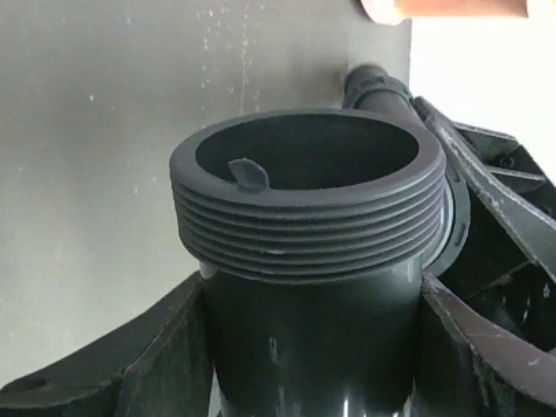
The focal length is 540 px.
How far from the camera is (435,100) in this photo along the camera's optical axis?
32.04 inches

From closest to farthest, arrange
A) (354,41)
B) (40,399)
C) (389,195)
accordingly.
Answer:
(40,399) < (389,195) < (354,41)

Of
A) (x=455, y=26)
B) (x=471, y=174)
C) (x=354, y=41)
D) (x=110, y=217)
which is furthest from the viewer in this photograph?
(x=455, y=26)

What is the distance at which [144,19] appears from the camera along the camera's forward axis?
0.34 metres

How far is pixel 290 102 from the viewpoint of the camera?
1.652 feet

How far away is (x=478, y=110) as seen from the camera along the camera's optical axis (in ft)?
2.57

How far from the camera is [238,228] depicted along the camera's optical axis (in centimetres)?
9.6

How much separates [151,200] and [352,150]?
0.26 m

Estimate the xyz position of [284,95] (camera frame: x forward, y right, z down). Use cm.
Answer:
(49.4, 0.7, -10.4)

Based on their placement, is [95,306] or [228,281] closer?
[228,281]

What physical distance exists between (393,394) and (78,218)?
0.823 feet

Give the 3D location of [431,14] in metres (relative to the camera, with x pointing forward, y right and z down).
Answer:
(0.596, 0.173, -0.219)

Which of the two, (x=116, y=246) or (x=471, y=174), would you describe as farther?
(x=116, y=246)

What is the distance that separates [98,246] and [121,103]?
89 mm

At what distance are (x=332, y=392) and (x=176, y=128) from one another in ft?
0.97

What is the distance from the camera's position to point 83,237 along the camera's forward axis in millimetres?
327

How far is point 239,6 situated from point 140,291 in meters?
0.23

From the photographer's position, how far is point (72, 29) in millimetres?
298

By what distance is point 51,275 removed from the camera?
0.31m

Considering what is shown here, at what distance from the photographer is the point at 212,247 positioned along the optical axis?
0.10m

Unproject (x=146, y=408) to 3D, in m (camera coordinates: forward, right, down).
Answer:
(0.086, -0.021, 0.032)

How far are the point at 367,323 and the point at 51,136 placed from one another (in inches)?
9.70
